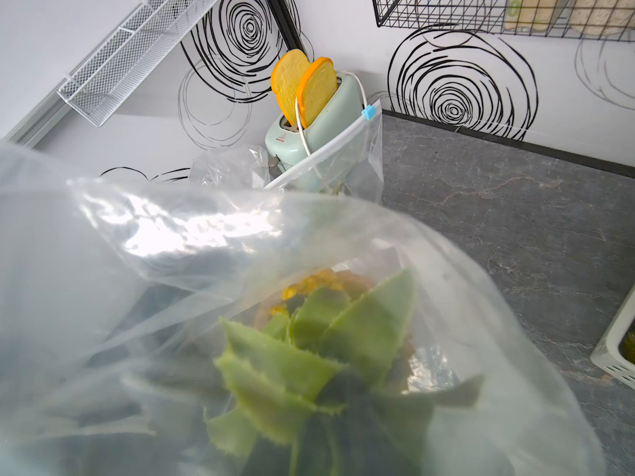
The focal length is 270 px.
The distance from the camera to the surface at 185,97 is 61.5 cm.
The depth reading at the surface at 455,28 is 46.6 cm.
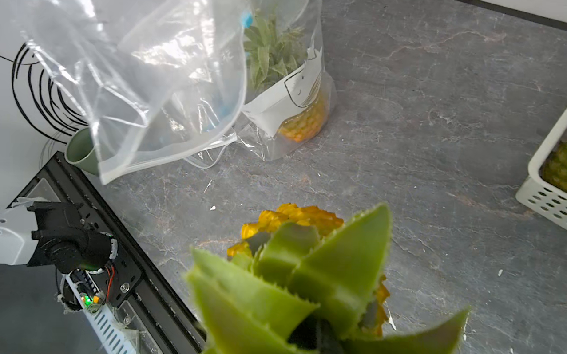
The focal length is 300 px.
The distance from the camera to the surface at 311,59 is 38.5 cm.
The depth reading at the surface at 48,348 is 53.3 cm.
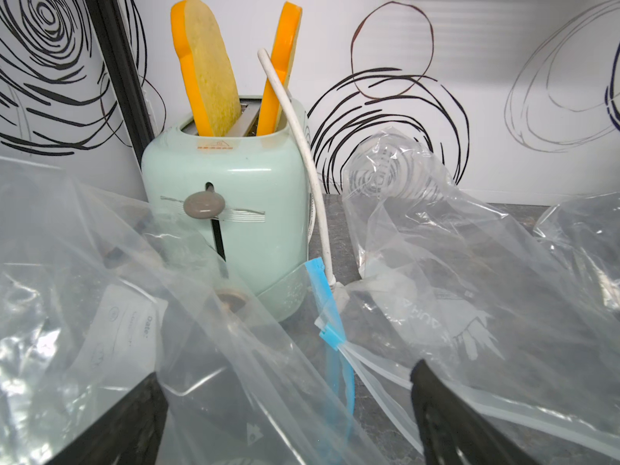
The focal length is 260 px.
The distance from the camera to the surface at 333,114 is 44.9 cm.
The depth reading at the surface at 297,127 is 18.4 cm.
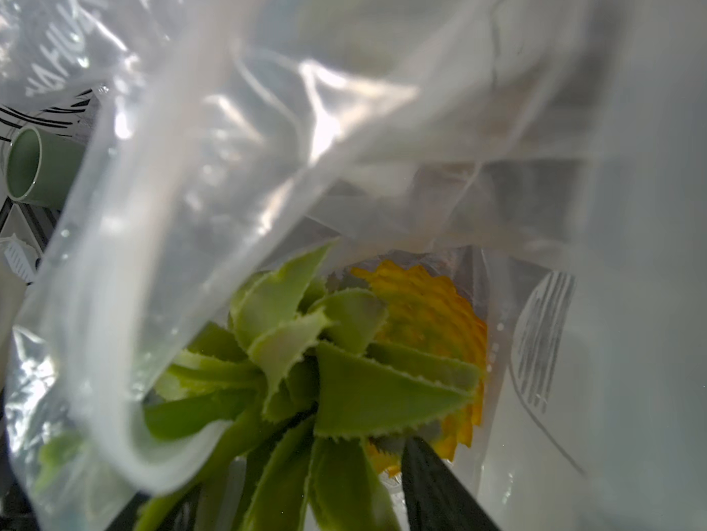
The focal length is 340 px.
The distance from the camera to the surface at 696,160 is 21.9 cm.
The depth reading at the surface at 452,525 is 6.8 cm.
